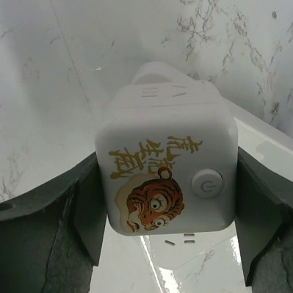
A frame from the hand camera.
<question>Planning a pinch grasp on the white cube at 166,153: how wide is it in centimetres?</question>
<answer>5.4 cm</answer>
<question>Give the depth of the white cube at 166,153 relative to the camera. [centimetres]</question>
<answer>11.0 cm</answer>
